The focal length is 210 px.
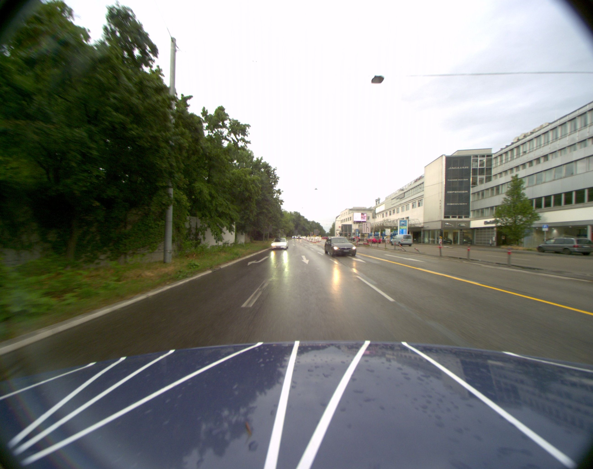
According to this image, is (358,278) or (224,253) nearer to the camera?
(358,278)

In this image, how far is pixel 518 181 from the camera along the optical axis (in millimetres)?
28744

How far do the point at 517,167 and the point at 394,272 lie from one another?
47195 mm

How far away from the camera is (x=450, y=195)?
43.8 meters

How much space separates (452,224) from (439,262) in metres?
39.9

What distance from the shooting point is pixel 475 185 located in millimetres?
43101

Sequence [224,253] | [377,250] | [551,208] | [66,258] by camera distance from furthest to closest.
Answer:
1. [551,208]
2. [377,250]
3. [224,253]
4. [66,258]

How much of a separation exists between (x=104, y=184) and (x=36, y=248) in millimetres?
3203

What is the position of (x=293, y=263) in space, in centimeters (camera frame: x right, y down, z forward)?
(-25, 162, 1274)

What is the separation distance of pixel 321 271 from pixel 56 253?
1055 centimetres

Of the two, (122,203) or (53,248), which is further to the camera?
(122,203)

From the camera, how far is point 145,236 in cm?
1024

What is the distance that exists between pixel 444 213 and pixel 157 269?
51459 millimetres

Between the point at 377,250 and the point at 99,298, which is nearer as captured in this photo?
the point at 99,298

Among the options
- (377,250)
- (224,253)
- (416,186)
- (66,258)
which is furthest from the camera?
(416,186)

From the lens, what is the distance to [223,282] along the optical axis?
7997 mm

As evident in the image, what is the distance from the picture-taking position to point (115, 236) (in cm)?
949

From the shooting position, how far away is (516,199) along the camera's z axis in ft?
92.9

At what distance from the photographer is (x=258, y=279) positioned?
831cm

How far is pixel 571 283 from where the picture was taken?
673 centimetres

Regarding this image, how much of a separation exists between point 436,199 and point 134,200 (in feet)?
177

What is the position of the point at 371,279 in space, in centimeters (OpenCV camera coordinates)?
(276, 159, 776)

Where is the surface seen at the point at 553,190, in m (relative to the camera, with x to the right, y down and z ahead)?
(32.83, -5.91, 26.66)
